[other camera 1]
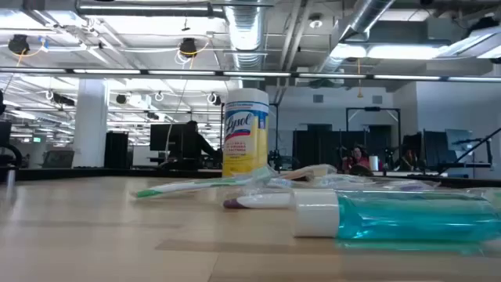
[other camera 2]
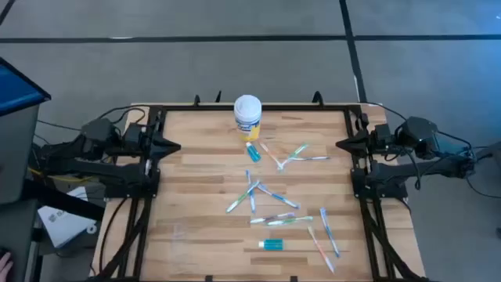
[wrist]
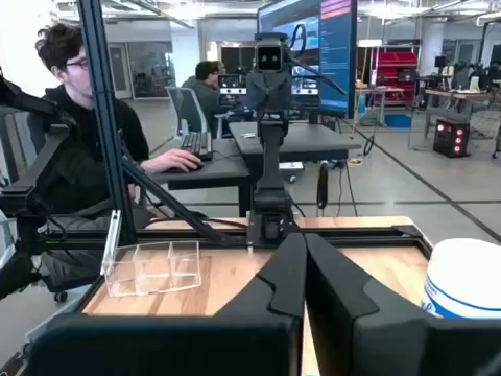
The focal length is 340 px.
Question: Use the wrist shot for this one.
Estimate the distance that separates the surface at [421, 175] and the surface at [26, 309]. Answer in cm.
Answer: 399 cm

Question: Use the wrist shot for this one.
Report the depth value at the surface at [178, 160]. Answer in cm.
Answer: 125 cm

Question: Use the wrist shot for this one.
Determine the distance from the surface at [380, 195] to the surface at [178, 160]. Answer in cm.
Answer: 272 cm

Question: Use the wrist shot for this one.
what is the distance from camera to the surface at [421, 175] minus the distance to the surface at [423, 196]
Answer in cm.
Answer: 62 cm

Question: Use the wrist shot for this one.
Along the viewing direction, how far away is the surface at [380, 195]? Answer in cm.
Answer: 344 cm

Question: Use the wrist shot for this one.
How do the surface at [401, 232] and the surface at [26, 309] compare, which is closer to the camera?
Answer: The surface at [401, 232]

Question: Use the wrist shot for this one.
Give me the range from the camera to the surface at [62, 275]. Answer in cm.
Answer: 129 cm

